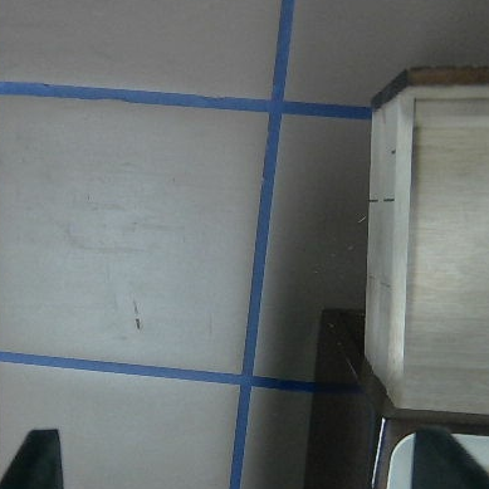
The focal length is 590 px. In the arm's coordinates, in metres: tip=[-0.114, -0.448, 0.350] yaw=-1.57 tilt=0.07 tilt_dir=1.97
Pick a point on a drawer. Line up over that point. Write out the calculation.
Drawer: at (487, 243)
Spot straight below the gripper: (242, 241)
Gap right in the picture ≈ 0.153 m
Gap up in the picture ≈ 0.015 m
Picture right, in the arm's axes = (cos(yaw), sin(yaw)) = (cos(-1.57), sin(-1.57)) = (0.001, -1.000)
Picture up, in the arm's axes = (-sin(yaw), cos(yaw)) = (1.000, 0.001)
Move = gap right × picture right + gap up × picture up = 0.153 × (0.001, -1.000) + 0.015 × (1.000, 0.001) = (0.015, -0.153) m
New position = tip + move = (-0.114, -0.448) + (0.015, -0.153) = (-0.099, -0.601) m
Distance to move = √(0.015² + (-0.153)²) = 0.154 m
Lined up before moving (within 0.02 m)? 0.154 ≥ 0.02, so no
